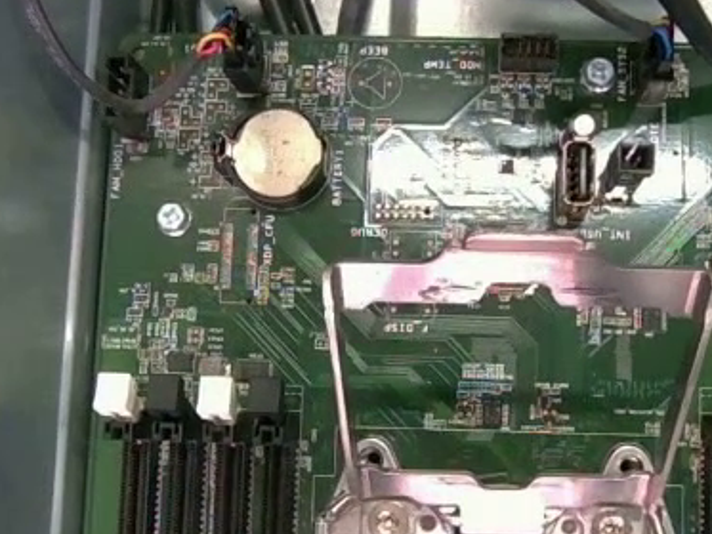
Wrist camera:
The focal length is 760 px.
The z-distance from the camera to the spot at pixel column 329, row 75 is 182 millimetres.
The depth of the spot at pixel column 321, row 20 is 201 millimetres.
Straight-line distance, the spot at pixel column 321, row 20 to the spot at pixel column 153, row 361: 95 millimetres.
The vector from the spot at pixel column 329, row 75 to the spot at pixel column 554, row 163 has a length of 55 millimetres.
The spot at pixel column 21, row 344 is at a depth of 154 millimetres.
